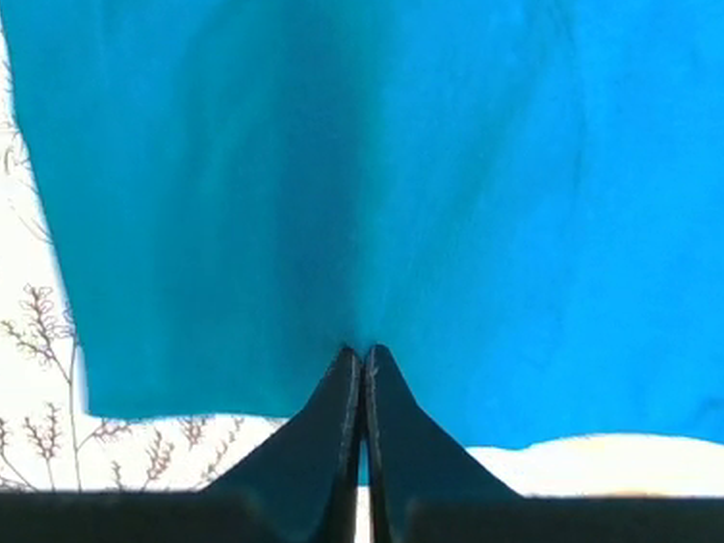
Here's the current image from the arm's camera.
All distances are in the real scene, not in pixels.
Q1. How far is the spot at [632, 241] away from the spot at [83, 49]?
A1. ~5.8 inches

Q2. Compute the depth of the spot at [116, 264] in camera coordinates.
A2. ~7.8 inches

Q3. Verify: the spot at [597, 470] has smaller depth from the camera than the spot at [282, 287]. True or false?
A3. False

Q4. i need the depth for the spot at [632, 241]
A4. ~8.0 inches

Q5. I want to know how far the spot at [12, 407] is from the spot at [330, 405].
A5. ~5.4 inches

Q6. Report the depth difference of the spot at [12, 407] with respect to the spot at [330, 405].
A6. ~3.9 inches

